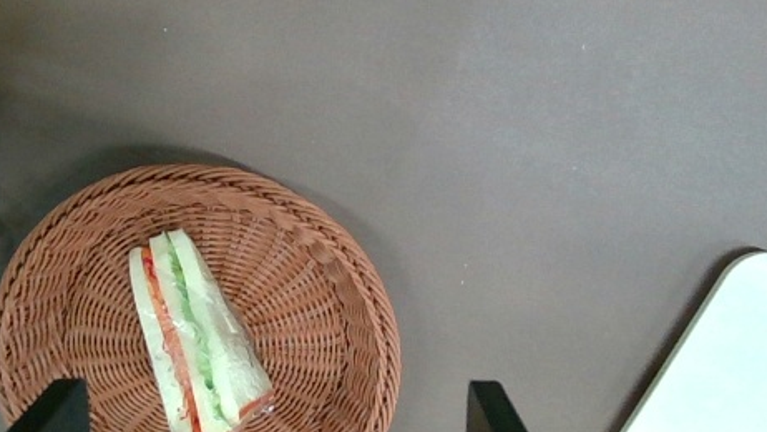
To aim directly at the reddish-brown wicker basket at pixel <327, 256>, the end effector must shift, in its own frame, down.
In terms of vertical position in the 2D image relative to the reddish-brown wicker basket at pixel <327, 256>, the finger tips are further down.
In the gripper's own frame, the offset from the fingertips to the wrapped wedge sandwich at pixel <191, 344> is 0.08 metres to the left, 0.09 metres down and 0.23 metres forward.
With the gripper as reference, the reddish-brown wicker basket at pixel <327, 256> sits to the right.
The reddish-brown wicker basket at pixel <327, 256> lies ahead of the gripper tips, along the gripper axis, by 0.29 metres.
